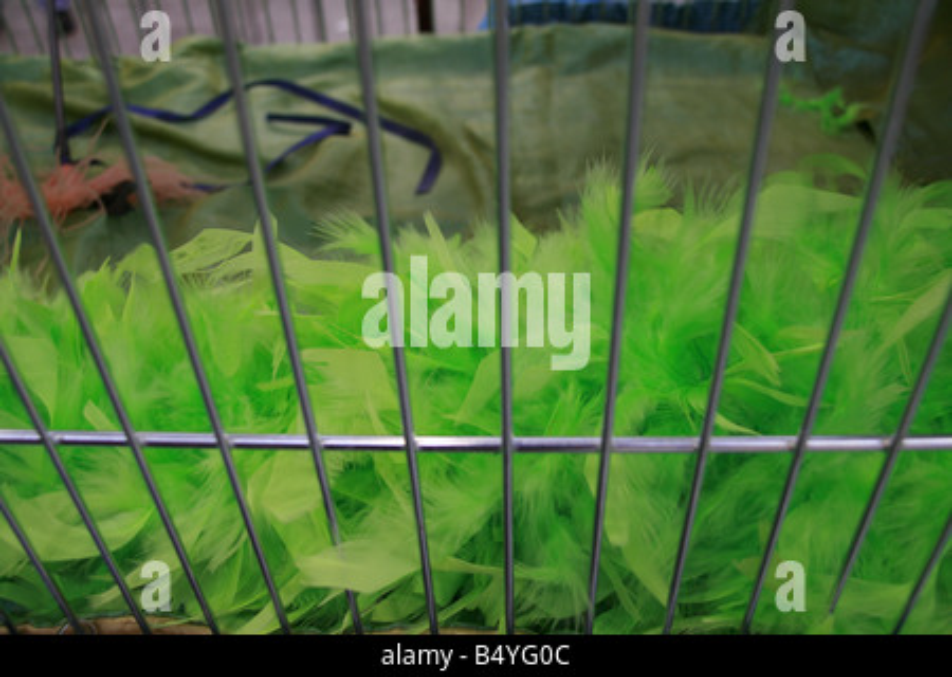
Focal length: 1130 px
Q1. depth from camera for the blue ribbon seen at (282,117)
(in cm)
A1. 93.7 cm

